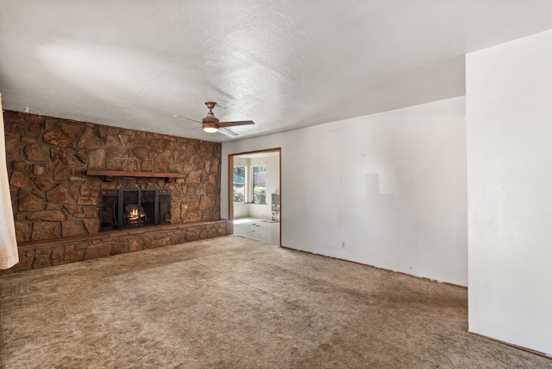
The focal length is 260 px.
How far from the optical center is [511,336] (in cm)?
203

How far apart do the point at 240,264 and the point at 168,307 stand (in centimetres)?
153

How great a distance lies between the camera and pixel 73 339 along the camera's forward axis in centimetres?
209

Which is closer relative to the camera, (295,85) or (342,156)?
(295,85)

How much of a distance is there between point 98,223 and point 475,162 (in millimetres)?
5743

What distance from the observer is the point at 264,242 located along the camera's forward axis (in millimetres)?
5758

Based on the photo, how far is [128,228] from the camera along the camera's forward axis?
16.9ft

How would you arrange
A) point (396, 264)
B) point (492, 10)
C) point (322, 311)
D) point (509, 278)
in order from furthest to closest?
point (396, 264), point (322, 311), point (509, 278), point (492, 10)

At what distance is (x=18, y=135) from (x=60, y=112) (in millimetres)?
751

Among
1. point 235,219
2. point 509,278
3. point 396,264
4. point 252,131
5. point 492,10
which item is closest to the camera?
point 492,10

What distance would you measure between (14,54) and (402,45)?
3258 millimetres

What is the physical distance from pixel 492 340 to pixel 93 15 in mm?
3824

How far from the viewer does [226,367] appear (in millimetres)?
1777

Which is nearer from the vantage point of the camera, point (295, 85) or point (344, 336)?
point (344, 336)

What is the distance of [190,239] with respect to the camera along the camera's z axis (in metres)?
5.74

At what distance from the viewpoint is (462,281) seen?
3203 millimetres

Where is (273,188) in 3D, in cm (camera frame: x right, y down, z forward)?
(-8, 16, 966)

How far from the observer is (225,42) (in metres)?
2.00

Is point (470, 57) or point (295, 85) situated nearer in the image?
point (470, 57)

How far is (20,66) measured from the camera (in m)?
2.43

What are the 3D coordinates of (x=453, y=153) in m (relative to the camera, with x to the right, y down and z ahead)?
(2.29, -0.40, 3.32)

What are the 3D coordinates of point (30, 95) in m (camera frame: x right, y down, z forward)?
(-3.10, -1.12, 3.25)

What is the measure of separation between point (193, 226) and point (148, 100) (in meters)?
3.14
